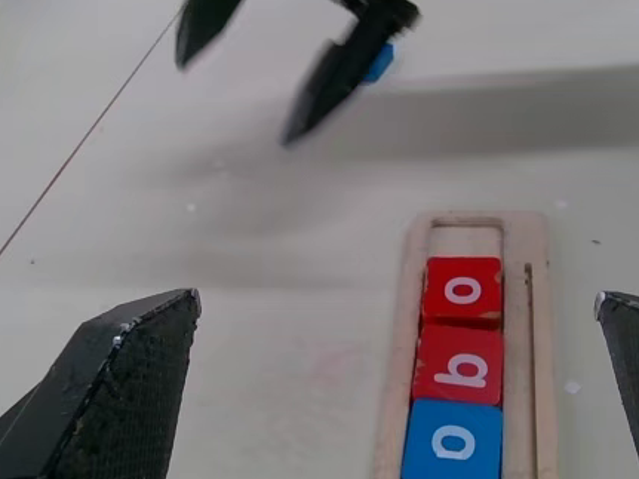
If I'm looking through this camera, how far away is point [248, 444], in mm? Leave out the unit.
204
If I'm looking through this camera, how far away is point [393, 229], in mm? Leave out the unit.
268
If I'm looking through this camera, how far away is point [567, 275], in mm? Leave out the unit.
233
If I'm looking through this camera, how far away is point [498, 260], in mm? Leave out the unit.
233
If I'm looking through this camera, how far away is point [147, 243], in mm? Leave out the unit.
288
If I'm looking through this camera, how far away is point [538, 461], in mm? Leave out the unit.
179
